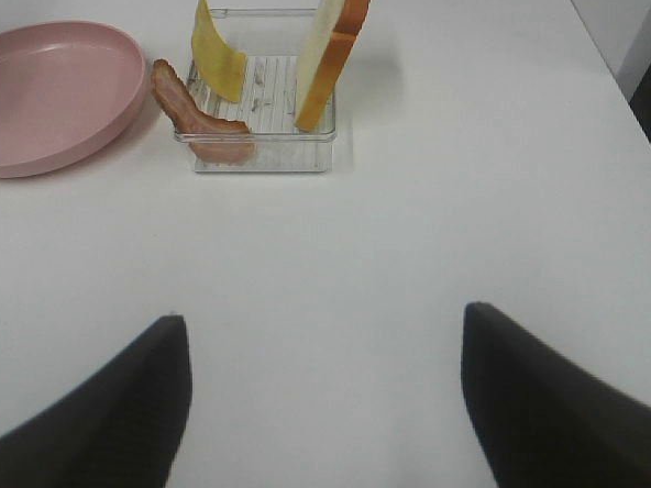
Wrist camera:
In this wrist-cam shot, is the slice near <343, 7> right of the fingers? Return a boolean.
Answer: True
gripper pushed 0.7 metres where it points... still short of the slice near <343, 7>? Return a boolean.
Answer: False
